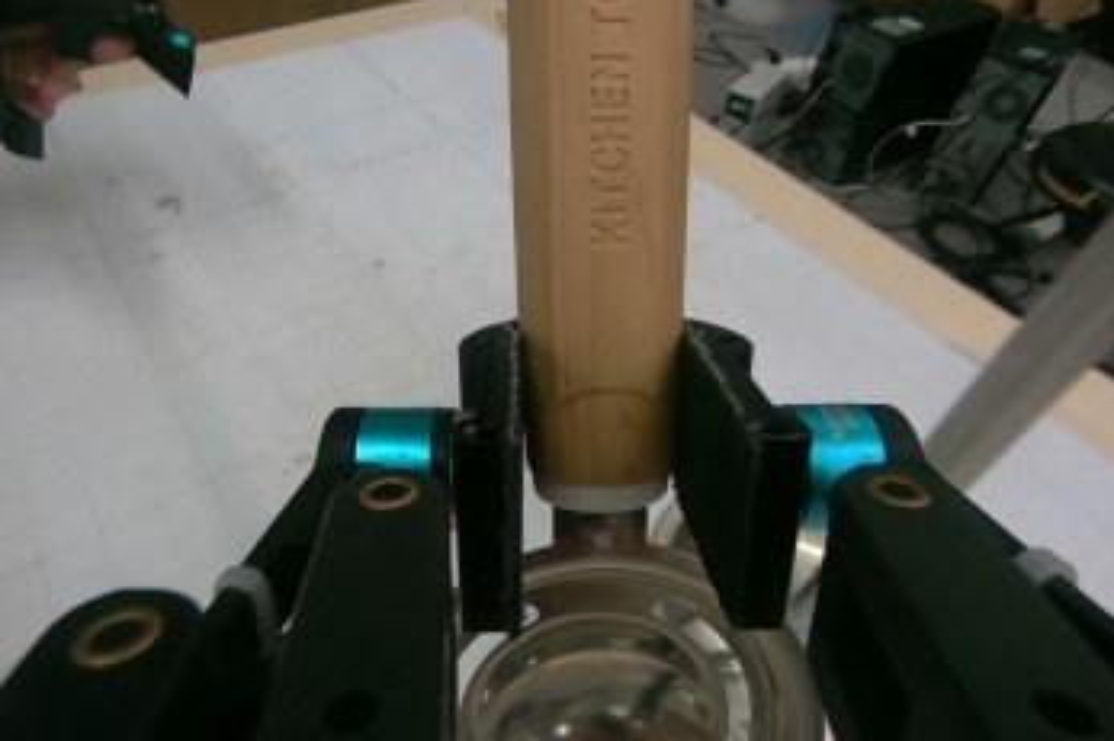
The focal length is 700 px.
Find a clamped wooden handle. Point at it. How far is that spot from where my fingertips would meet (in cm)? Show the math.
Where the fingertips would meet: at (580, 395), depth ≈ 11.2 cm
Clamped wooden handle: at (601, 213), depth ≈ 9.2 cm
Forward = object depth − fingertip depth = 9.2 − 11.2 = -2.0 cm
Right of the fingertips ≈ 0.1 cm
Down from the fingertips ≈ -2.5 cm
Total distance = √(forward² + right² + down²) = √((-2.0)² + 0.1² + (-2.5)²) = 3.2 cm
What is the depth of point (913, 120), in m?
1.546
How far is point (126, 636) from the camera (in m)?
0.052
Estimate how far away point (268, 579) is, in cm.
6.7
